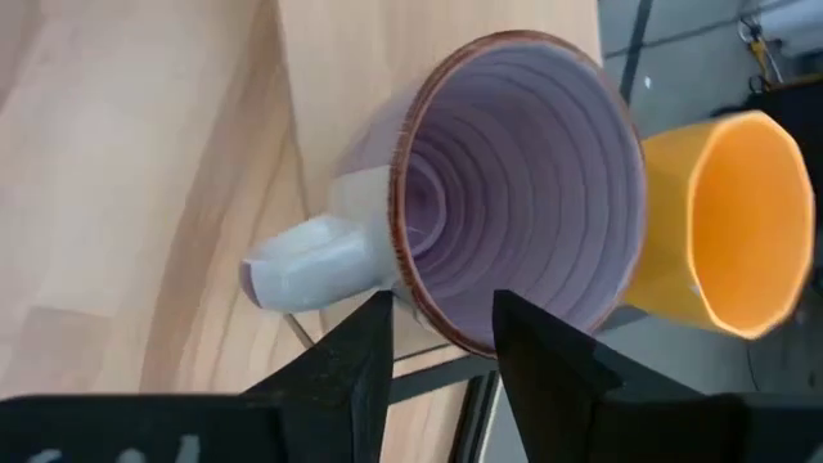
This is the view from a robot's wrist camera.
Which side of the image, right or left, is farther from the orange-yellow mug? Left.
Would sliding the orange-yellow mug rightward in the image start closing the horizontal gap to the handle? No.
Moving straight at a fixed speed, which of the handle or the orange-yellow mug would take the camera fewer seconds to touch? The handle.
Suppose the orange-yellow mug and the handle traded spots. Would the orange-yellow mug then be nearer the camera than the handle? Yes.
